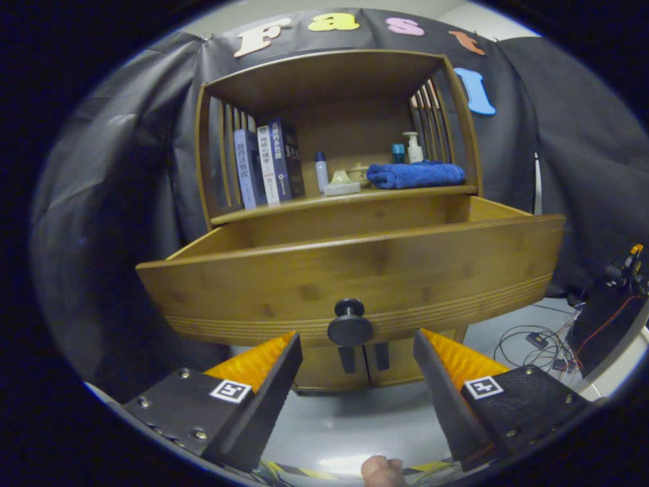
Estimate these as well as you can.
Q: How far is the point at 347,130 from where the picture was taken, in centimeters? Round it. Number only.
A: 64
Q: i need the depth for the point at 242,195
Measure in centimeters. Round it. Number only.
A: 55
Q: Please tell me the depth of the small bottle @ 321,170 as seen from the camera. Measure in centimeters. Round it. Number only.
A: 60
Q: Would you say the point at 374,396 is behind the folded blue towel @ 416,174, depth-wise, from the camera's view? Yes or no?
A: yes
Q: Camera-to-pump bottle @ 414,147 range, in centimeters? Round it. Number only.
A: 56
